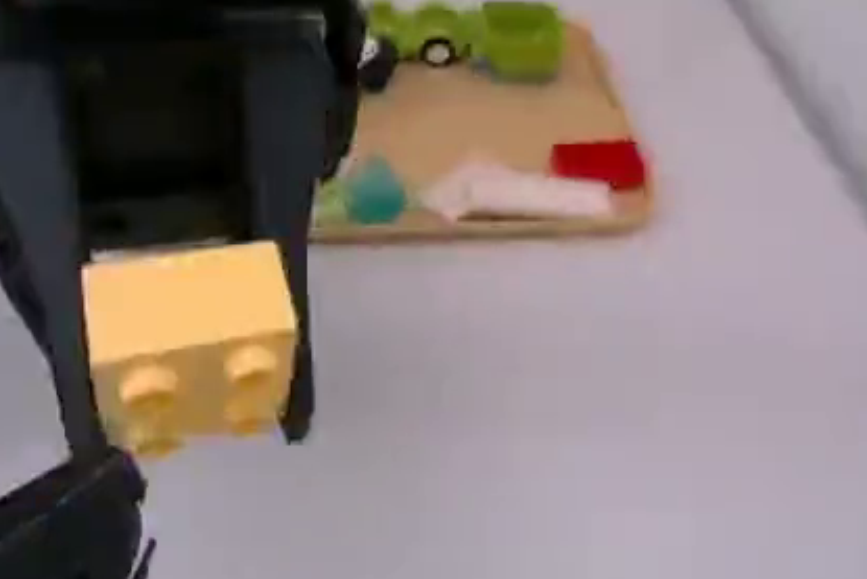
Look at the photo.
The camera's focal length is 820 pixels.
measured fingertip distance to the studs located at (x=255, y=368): 2 in
